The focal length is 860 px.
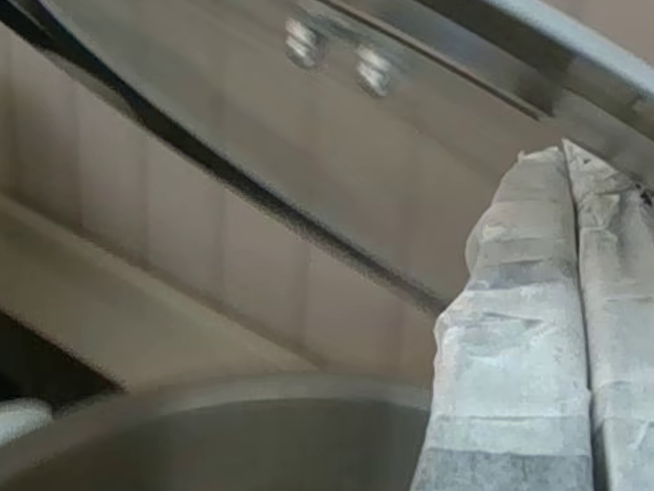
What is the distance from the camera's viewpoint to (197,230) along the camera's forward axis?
624 millimetres

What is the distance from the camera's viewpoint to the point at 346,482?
40.4cm

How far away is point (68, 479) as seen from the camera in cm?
36.5

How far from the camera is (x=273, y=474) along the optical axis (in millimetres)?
402

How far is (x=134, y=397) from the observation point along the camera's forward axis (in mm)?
379

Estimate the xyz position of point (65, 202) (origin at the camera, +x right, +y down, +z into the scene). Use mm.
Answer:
(-195, -33, 711)

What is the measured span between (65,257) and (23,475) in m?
0.36

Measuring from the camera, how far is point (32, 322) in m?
0.63

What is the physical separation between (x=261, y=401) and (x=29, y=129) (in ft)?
1.35

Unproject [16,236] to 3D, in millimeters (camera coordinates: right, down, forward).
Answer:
(-233, -8, 722)

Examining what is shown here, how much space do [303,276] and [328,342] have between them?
0.05 metres

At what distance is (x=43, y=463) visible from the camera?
13.98 inches

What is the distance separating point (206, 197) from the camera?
1.991ft

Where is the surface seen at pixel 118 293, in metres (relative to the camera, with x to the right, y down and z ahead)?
(-0.143, 0.034, 0.655)

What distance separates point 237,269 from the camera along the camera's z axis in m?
0.61
